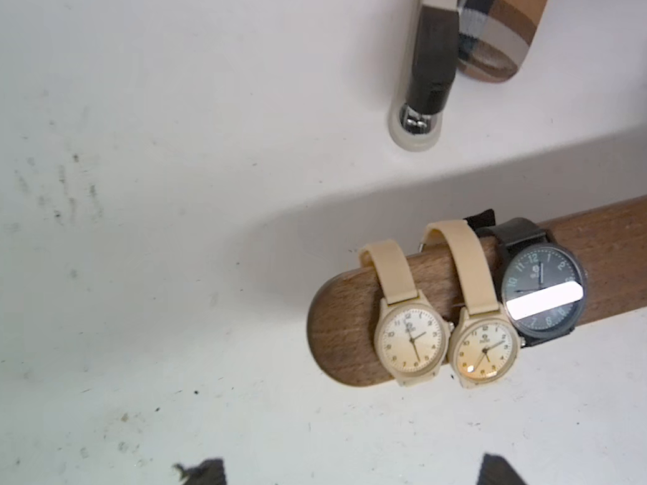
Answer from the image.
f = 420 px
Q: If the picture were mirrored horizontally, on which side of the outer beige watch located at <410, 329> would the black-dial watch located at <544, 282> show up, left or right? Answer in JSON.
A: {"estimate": "left"}
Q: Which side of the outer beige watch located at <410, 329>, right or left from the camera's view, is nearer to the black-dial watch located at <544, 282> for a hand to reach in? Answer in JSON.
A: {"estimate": "right"}
